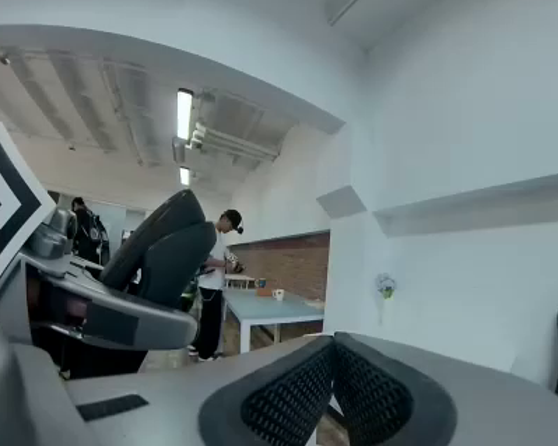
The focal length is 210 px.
the spot at pixel column 270, row 404 observed depth (centimetres) = 7
the spot at pixel column 397, row 246 depth (from camera) (centimetres) = 117
more remote of the spot at pixel column 390, row 190 and the spot at pixel column 242, row 94 = spot at pixel column 242, row 94
camera-to-spot at pixel column 511, row 337 distance (centimetres) = 47
the spot at pixel column 341, row 101 camera range (centimetres) = 135
distance the spot at pixel column 270, row 404 to the spot at pixel column 341, row 101 (centimetres) = 165
the spot at pixel column 413, row 101 range from camera (centimetres) = 101
spatial distance the spot at pixel column 511, row 337 to the spot at pixel column 242, row 94 (centimetres) = 199
